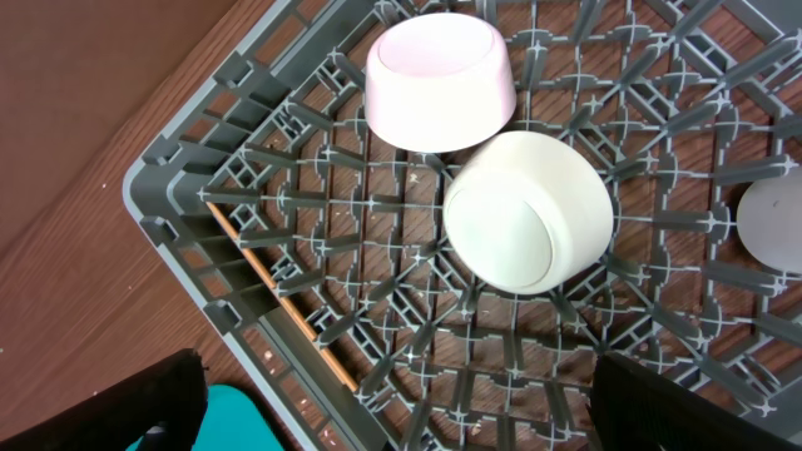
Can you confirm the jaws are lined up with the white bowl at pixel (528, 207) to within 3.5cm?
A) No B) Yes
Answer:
A
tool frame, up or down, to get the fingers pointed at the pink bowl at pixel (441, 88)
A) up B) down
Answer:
A
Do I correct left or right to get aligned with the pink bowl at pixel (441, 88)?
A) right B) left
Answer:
A
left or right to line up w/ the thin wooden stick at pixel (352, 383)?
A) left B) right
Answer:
A
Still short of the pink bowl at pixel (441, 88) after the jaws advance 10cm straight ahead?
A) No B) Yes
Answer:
B
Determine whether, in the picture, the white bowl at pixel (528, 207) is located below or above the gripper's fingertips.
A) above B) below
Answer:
A
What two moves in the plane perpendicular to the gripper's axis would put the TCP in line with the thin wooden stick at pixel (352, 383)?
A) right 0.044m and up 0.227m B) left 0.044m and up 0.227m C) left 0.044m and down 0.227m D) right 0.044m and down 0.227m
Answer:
C
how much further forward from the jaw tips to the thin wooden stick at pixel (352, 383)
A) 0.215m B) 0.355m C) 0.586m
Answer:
A
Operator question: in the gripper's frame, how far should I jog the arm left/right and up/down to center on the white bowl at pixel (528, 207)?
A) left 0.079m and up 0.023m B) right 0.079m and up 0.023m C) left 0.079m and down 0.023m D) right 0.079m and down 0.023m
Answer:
D
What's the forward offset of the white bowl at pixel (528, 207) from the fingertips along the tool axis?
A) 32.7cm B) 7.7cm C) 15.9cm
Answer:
C
